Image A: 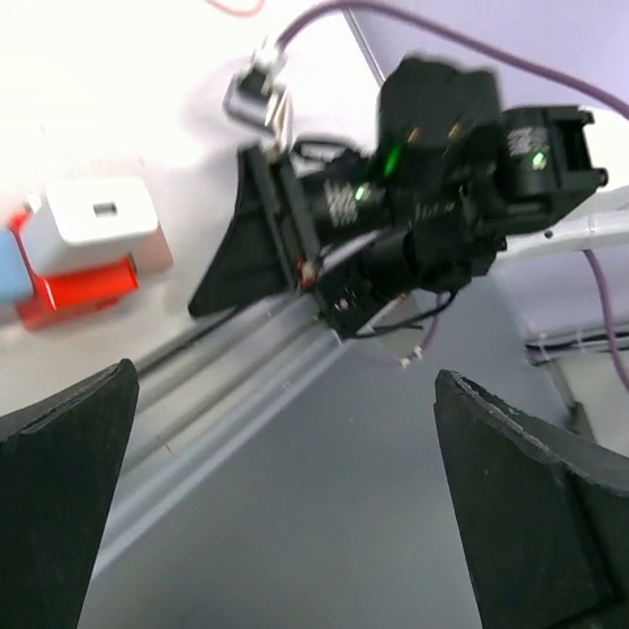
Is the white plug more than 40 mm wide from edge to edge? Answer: yes
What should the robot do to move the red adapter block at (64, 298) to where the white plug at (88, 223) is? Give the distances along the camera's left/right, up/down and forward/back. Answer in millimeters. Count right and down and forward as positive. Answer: 29, -36, -36
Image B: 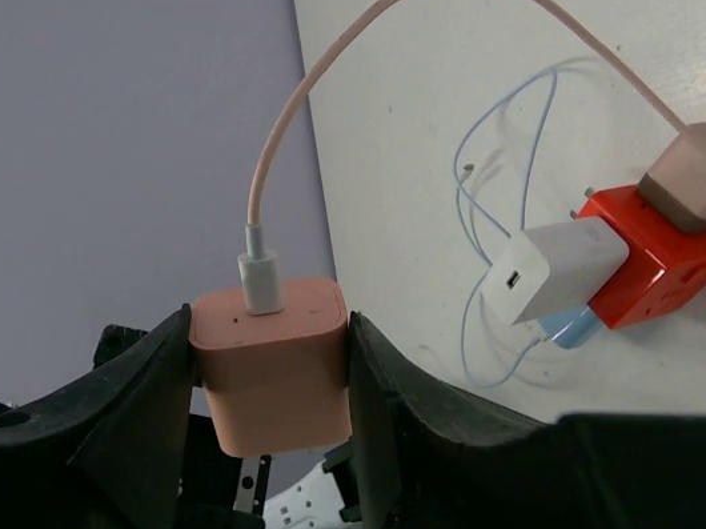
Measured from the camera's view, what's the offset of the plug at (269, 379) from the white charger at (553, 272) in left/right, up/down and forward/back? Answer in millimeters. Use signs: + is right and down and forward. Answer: -138, 26, -123
